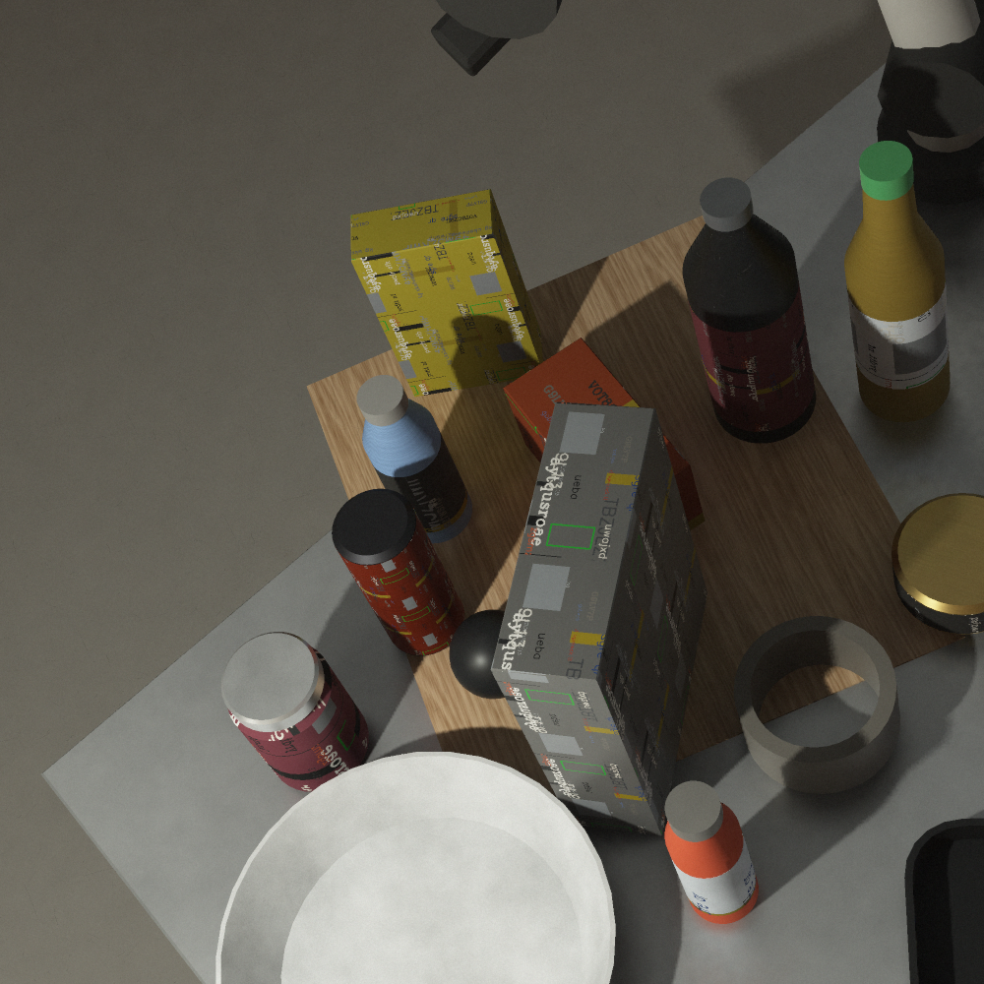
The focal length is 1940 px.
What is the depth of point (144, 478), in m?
2.43
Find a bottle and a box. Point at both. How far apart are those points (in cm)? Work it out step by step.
Bottle: at (749, 318), depth ≈ 117.8 cm
Box: at (447, 292), depth ≈ 128.1 cm
Offset in the image plane ≈ 18.8 cm
Depth offset = 128.1 - 117.8 = 10.3 cm
Distance = √(offset in the image plane² + depth offset²) = √(18.8² + 10.3²) = 21.4 cm
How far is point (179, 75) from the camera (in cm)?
279.0
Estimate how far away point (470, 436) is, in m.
1.35
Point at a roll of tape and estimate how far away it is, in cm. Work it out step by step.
Pixel: (806, 650)
Edge pixels: (797, 618), (840, 791)
Apparent size = √((840 - 797)² + (791 - 618)²) = 178 px
Actual size ≈ 10.6 cm
Depth = focal length · actual size / apparent size = 1940 · 10.6 / 178 = 115.5 cm
